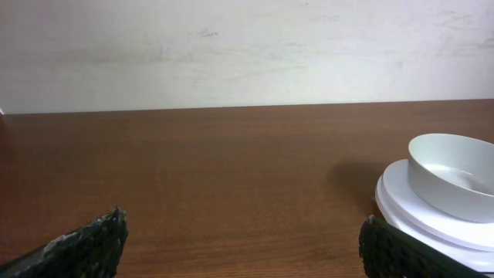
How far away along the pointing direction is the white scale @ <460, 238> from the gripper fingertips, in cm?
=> 11.1 cm
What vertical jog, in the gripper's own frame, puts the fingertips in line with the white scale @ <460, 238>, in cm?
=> 12.8 cm down
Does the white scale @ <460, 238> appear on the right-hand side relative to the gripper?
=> yes
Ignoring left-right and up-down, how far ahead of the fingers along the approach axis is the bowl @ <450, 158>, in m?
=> 0.211 m
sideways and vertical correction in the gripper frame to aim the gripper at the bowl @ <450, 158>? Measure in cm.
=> 26.6 cm to the right / 9.3 cm down
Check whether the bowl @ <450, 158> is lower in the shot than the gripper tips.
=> no
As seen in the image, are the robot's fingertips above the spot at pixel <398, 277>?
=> yes
